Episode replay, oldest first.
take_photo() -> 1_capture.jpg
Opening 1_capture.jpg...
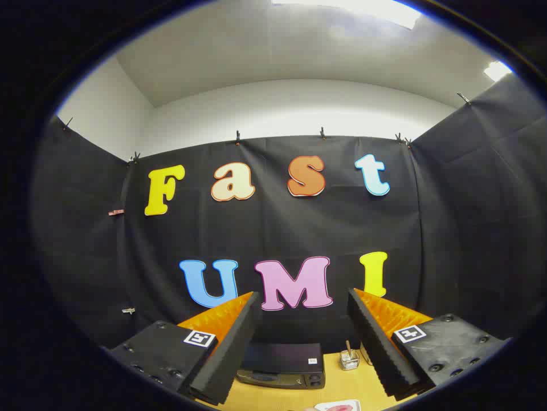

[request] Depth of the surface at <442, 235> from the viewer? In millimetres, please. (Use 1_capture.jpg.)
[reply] About 619 mm.
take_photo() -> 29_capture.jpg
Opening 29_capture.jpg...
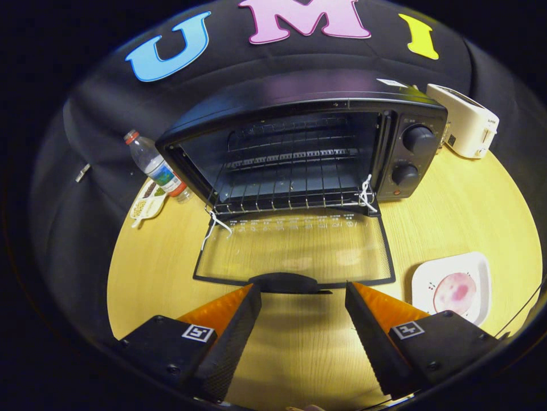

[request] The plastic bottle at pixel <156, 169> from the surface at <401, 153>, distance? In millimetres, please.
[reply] The distance is about 408 mm.
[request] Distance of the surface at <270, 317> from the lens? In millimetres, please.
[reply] Roughly 207 mm from the viewpoint.
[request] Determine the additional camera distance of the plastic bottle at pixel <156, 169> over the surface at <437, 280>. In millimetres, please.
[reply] 161 mm farther.
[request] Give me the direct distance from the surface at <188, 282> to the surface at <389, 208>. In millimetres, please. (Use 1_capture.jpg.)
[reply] Around 1112 mm, point to point.
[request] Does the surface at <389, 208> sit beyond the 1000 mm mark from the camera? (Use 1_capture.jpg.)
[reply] No
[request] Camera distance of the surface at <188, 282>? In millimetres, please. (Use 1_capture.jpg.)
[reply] Roughly 790 mm from the viewpoint.
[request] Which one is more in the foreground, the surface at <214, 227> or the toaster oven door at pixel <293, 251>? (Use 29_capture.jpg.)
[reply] The toaster oven door at pixel <293, 251>.
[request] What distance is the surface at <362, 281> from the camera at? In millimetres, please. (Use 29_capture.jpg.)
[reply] Estimated at 203 mm.
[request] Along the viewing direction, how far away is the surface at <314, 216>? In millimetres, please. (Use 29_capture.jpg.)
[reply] Roughly 281 mm from the viewpoint.
